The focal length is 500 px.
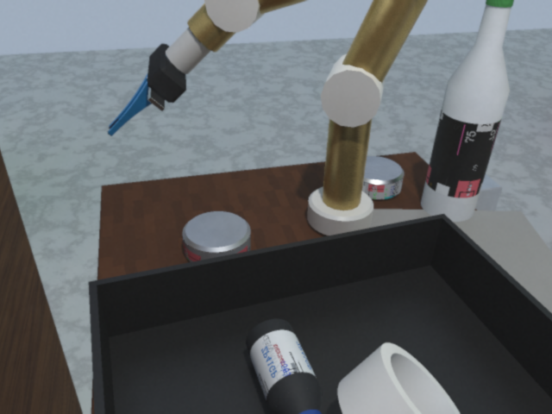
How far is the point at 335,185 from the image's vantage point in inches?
25.52

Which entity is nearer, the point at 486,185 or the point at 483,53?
the point at 483,53

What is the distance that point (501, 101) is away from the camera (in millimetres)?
617

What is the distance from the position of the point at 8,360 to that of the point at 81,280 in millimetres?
1404

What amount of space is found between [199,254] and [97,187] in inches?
83.42

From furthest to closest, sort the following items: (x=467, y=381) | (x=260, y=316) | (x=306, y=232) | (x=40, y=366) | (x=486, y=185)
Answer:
1. (x=486, y=185)
2. (x=40, y=366)
3. (x=306, y=232)
4. (x=260, y=316)
5. (x=467, y=381)

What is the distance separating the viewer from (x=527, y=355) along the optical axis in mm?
488

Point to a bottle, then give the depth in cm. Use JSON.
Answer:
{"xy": [469, 121], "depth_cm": 62.8}

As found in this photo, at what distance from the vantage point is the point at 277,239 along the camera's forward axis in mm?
669

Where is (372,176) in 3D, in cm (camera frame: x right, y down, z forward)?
(14.3, -4.6, 74.6)

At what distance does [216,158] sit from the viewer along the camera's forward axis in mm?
2841

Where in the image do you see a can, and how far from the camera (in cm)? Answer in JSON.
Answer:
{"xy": [382, 178], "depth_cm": 74.0}

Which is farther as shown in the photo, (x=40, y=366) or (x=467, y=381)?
(x=40, y=366)

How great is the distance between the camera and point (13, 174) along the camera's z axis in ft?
8.647

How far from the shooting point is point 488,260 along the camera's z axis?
1.709 ft

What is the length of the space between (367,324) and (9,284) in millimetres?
481

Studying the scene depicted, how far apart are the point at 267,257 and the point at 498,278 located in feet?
0.777

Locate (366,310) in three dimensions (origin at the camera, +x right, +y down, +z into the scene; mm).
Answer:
(100, 115, 557)

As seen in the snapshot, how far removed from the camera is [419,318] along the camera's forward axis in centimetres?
54.8
